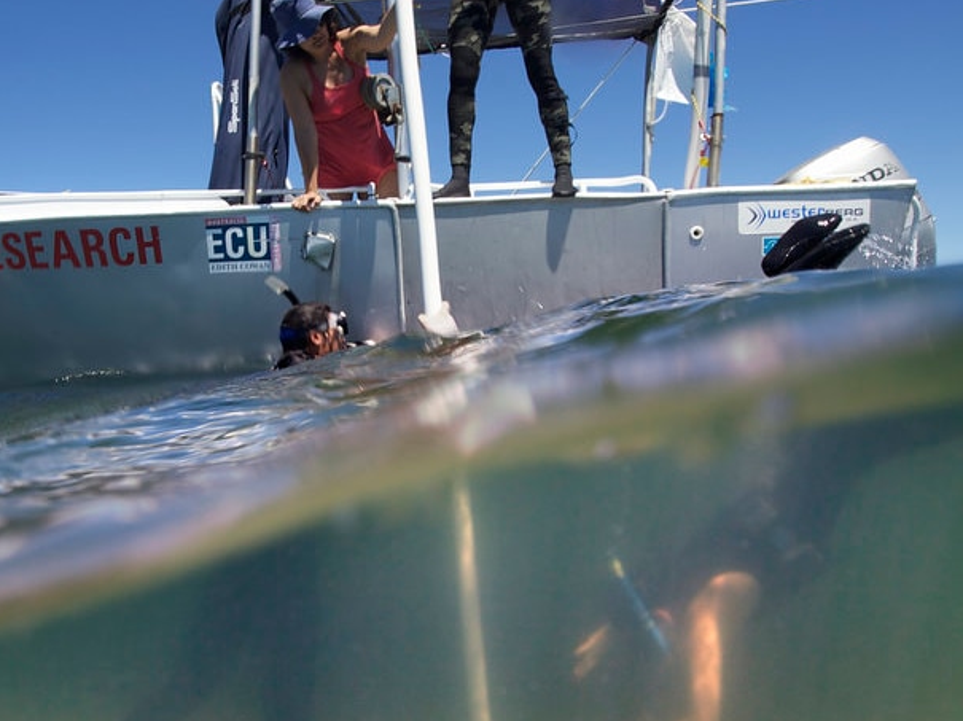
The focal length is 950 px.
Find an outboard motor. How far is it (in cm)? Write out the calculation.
Pixel: (868, 175)
Edges: (820, 155), (936, 229)
Size in pixels = √((936 - 820)² + (229 - 155)²) = 138 px
True size ≈ 59.6 cm
Distance = focal length · true size / size in pixels = 950 · 59.6 / 138 = 410.3 cm
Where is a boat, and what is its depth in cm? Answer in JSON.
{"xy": [357, 245], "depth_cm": 404.2}
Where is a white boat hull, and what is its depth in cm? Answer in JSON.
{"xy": [223, 257], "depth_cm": 401.4}
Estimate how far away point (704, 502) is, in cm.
193.9
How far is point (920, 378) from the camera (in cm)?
188.4
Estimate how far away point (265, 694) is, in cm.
187.2
